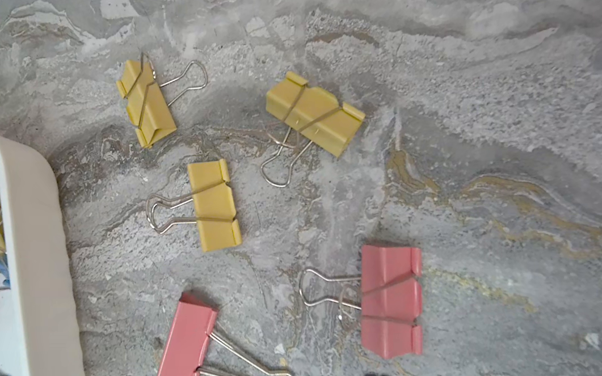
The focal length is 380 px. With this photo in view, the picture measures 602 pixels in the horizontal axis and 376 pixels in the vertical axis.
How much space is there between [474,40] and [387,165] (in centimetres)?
7.5

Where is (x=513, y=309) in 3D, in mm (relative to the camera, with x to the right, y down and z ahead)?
(99, 56, 229)

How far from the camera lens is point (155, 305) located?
240 mm

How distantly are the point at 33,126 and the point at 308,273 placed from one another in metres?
0.23

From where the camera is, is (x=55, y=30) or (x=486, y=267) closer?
(x=486, y=267)

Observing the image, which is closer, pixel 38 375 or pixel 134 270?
pixel 38 375

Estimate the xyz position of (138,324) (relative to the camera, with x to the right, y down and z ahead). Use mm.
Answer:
(-109, 87, 240)

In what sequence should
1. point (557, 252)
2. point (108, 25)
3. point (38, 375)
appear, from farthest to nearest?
1. point (108, 25)
2. point (557, 252)
3. point (38, 375)

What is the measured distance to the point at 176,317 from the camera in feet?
0.72

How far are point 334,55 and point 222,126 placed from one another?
0.08 m

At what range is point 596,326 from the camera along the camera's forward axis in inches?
8.92

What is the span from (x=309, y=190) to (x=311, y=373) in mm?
98

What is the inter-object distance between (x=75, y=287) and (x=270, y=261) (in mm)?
144

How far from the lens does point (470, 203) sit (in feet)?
0.77

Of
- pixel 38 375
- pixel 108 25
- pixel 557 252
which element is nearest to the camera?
pixel 38 375

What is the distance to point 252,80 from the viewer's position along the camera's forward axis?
245 mm

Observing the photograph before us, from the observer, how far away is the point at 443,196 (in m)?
0.23

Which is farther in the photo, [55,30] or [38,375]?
[55,30]

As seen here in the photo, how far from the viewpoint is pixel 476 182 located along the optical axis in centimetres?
23.4

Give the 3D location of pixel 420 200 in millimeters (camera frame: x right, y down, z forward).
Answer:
(60, 6, 235)

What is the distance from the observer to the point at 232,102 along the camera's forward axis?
24.5 cm

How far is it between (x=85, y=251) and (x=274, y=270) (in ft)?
0.45

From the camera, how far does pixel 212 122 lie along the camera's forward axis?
24.5 centimetres
